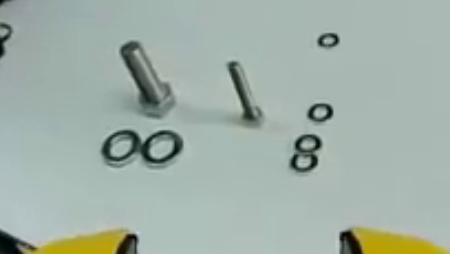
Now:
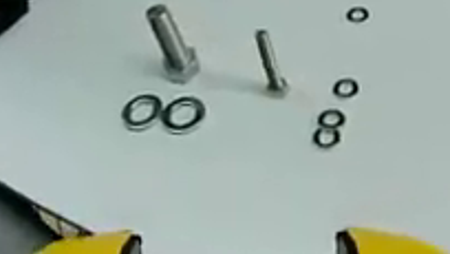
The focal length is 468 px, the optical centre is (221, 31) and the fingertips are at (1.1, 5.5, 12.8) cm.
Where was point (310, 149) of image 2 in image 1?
[288, 174]
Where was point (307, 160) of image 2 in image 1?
[285, 185]
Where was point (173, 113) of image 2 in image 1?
[151, 147]
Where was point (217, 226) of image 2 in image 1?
out of view
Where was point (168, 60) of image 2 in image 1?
[144, 95]
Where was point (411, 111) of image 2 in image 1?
[386, 130]
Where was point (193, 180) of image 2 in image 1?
[175, 211]
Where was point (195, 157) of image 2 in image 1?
[175, 190]
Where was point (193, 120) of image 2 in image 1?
[171, 153]
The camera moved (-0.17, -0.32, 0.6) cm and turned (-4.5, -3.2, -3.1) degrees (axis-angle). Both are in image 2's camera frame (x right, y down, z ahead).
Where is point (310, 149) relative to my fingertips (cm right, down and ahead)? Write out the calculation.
Match in image 1: (288, 174)
Lens distortion: small
Without the rotation = (288, 174) rotated by (4.5, 3.2, 3.1) degrees = (306, 140)
Shift in y = 140 - 149 = -9 px, too small to triangulate
Estimated depth ≈ 30.9 cm
Right of the camera ≈ 6.1 cm
Down from the camera ≈ 8.1 cm
Offset = (right, down, depth) - fingertips = (6.1, 8.1, 30.9) - (1.1, 5.5, 12.8) = (5.0, 2.6, 18.1) cm
Between the fingers? no
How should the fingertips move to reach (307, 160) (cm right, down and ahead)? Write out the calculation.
Match in image 1: (285, 185)
Lens distortion: too large to triangulate
Estimated depth ≈ 30.3 cm
Right of the camera ≈ 5.8 cm
Down from the camera ≈ 8.7 cm
Offset = (right, down, depth) - fingertips = (5.8, 8.7, 30.3) - (1.1, 5.5, 12.8) = (4.7, 3.2, 17.5) cm
Between the fingers? no
